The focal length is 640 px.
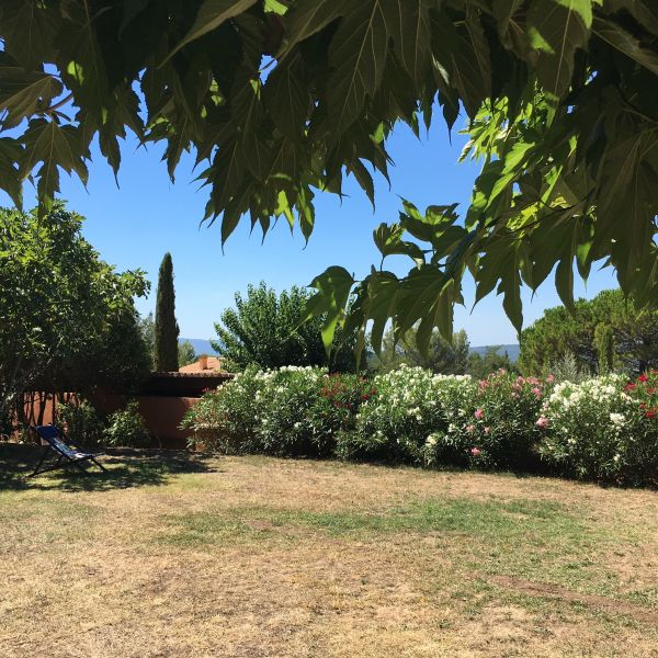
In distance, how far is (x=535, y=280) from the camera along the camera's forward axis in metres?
1.44

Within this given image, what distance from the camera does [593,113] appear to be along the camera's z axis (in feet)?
3.80

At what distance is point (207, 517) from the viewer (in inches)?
271

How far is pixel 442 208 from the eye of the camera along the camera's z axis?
1.59 m

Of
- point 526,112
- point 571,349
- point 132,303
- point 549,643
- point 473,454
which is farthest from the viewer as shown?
point 571,349

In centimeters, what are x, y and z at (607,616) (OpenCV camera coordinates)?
(179, 186, 413)

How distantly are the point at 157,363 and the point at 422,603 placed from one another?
17.7 meters

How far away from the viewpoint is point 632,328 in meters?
31.1

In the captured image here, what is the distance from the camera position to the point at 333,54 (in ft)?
2.25

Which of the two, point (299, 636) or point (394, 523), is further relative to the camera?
point (394, 523)

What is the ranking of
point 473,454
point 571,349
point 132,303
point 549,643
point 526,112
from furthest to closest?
point 571,349, point 132,303, point 473,454, point 549,643, point 526,112

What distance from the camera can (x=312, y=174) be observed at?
162 centimetres

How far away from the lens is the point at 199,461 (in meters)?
11.2

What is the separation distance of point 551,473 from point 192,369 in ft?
48.4

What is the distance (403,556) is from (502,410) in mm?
5154

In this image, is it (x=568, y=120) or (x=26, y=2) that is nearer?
(x=26, y=2)

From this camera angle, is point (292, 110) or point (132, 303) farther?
point (132, 303)

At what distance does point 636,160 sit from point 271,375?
1171 centimetres

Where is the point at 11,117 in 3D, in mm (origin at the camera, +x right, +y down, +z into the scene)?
(-620, -412, 1249)

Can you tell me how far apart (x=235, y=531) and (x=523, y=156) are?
5591 millimetres

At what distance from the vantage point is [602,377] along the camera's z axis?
33.0 feet

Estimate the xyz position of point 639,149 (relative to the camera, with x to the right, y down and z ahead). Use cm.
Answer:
(53, -31, 109)

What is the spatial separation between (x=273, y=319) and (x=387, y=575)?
11.4 m
